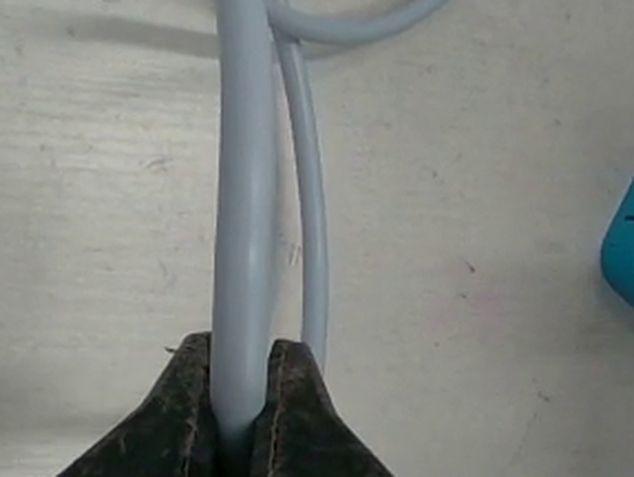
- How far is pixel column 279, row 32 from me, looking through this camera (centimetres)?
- approx. 26.5cm
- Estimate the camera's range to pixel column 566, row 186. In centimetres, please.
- approx. 31.8cm
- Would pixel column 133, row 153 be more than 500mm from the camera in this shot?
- no
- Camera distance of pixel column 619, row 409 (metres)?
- approx. 0.330m
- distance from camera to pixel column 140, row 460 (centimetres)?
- approx. 9.0cm
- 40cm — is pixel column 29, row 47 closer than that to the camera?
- yes
